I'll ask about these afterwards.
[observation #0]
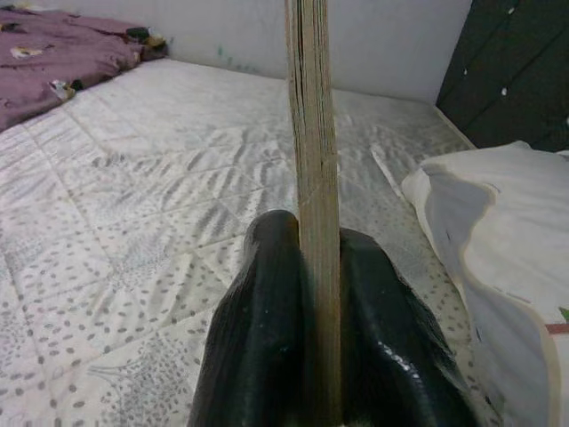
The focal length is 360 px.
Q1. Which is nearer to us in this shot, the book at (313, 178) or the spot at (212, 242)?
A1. The book at (313, 178)

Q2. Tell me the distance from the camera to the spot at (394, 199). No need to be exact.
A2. About 0.72 m

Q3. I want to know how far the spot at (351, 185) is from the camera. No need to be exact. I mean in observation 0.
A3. About 0.75 m

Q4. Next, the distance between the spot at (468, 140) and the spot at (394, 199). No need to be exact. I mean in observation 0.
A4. About 0.52 m

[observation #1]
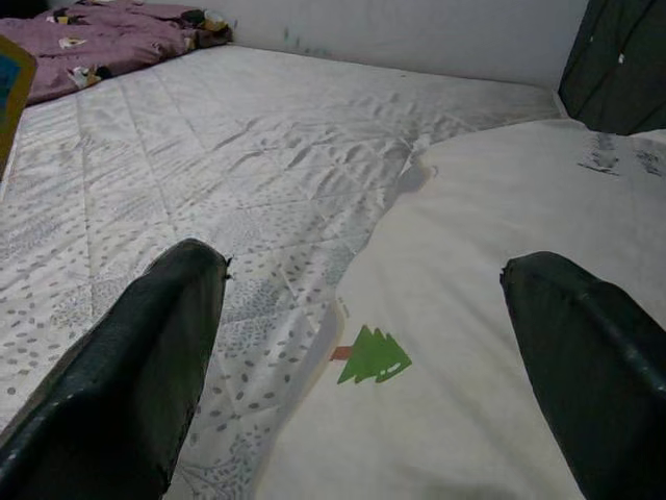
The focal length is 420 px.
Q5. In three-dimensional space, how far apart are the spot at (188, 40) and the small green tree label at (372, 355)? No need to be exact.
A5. About 1.37 m

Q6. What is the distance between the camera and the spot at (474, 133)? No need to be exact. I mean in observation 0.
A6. About 1.06 m

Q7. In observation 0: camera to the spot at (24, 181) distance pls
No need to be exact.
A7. About 0.58 m

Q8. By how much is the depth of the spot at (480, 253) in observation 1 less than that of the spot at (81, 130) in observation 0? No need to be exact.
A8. 0.49 m

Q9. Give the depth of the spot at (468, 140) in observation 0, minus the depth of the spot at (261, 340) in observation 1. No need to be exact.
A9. 0.67 m

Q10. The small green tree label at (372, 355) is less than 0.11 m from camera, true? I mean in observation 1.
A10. No

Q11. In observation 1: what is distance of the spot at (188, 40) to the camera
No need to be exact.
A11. About 1.32 m

